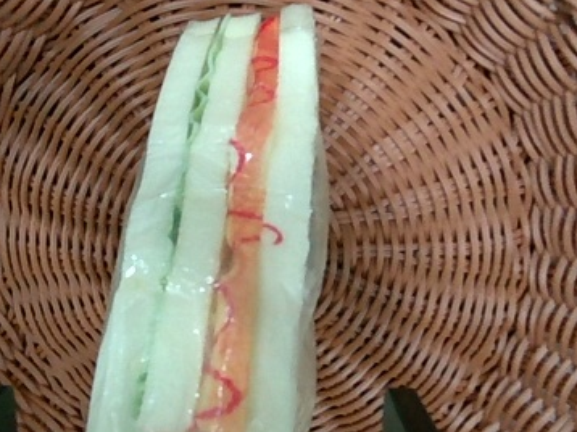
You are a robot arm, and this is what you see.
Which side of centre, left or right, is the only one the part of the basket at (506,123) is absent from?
left
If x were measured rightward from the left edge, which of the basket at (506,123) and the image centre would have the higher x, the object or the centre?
the object
